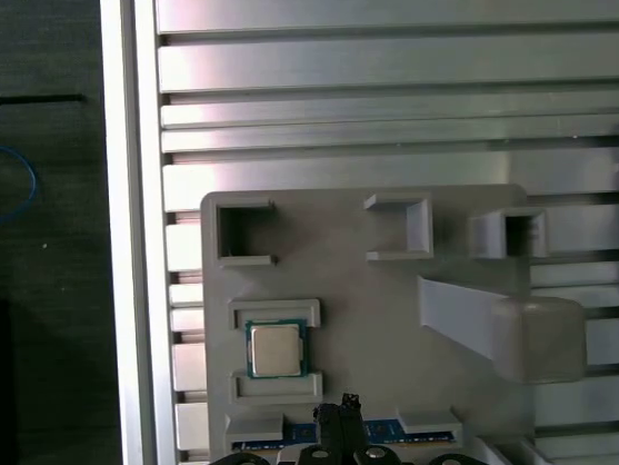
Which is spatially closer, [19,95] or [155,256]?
[155,256]

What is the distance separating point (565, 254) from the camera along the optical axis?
0.990 ft

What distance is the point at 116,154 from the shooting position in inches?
11.68

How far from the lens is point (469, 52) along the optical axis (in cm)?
30.4

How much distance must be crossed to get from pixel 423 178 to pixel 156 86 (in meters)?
0.191

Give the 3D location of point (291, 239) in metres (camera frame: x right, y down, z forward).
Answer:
(-0.012, 0.005, 0.290)

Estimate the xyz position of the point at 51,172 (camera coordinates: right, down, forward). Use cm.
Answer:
(-67.9, -15.6, 116.1)

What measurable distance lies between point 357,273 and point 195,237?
11.1 centimetres

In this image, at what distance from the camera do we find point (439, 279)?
0.956ft

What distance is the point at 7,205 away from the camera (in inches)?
45.49

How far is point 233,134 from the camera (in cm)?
29.9

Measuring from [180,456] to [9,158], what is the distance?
3.857ft

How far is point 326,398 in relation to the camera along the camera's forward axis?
0.940 feet

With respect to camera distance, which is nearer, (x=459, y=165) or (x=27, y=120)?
(x=459, y=165)

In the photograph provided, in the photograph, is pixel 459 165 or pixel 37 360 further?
pixel 37 360

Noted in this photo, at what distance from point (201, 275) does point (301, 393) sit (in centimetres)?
10.2

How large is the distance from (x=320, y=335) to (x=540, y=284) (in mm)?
156

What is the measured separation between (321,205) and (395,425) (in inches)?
5.92

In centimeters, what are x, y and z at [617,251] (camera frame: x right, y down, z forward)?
(21.6, 1.4, 30.4)

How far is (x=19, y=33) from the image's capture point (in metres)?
1.172

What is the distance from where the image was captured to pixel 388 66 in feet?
0.993
